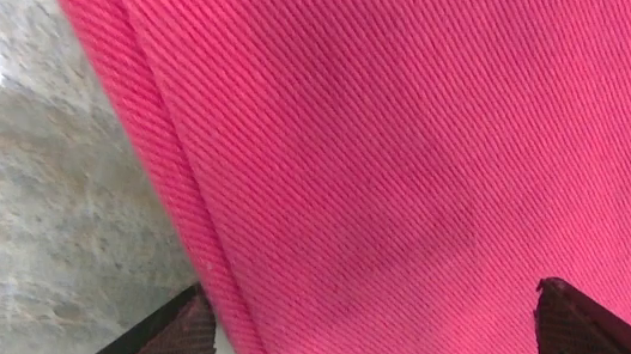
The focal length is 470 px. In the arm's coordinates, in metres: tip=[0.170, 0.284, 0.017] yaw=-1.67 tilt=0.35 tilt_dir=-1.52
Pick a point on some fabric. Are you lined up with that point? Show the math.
Fabric: pixel (418, 81)
Going straight down, the gripper lands at: (353, 265)
Error right in the picture ≈ 0.015 m
Error up in the picture ≈ 0.042 m
Picture right, in the arm's axes = (cos(yaw), sin(yaw)) = (cos(-1.67), sin(-1.67)) = (-0.099, -0.995)
Picture up, in the arm's axes = (-sin(yaw), cos(yaw)) = (0.995, -0.099)
Move = error right · picture right + error up · picture up = 0.015 · (-0.099, -0.995) + 0.042 · (0.995, -0.099) = (0.040, -0.019) m
Target = tip + move = (0.170, 0.284) + (0.040, -0.019) = (0.210, 0.265) m
Distance to move = √(0.040² + (-0.019)²) = 0.044 m
Lined up (within 0.02 m)? 0.044 ≥ 0.02, so no
